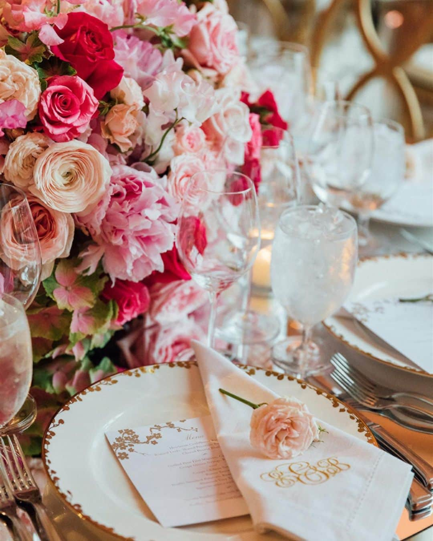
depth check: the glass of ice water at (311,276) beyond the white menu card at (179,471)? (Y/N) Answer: Y
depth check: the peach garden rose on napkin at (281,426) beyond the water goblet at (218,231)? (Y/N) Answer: N
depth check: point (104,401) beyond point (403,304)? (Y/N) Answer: N
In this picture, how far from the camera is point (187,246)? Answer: 97.9 centimeters
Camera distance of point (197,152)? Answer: 103.4 centimeters
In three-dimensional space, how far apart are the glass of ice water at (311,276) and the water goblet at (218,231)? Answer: 10.2 centimeters
